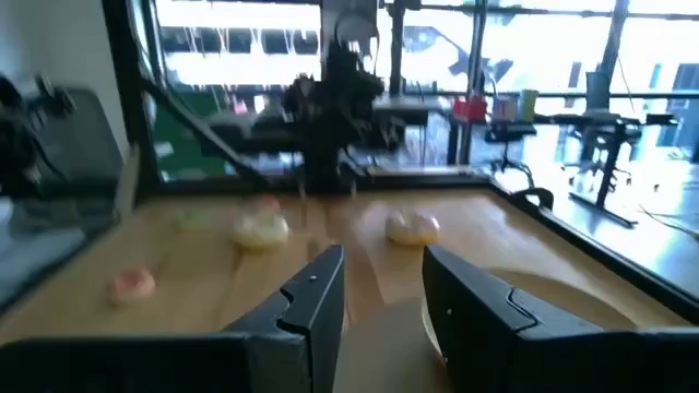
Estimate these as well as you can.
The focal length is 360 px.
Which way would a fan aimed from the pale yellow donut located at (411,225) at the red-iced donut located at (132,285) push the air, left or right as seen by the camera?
left
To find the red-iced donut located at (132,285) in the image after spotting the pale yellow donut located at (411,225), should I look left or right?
left
